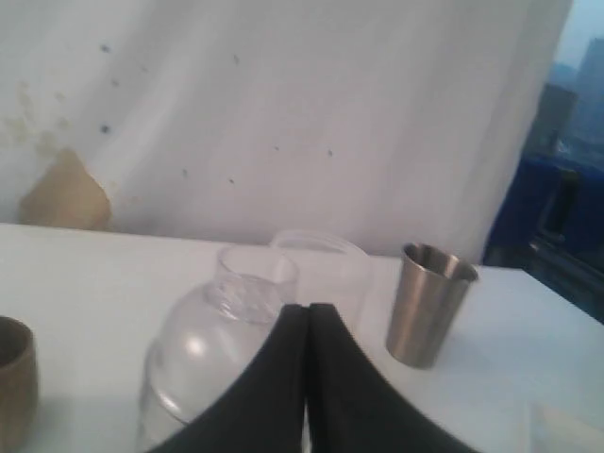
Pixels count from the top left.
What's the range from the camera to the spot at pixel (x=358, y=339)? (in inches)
Maybe 21.8 in.
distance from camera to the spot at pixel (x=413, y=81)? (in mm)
About 741 mm from the camera.
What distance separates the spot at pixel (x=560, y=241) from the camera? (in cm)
I'd estimate 173.7 cm.
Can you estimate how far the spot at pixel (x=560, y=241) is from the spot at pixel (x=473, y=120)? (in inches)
I'd say 46.1 in.
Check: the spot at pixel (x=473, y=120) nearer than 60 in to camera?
yes
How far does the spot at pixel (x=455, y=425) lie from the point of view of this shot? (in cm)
I'd say 45.6 cm.
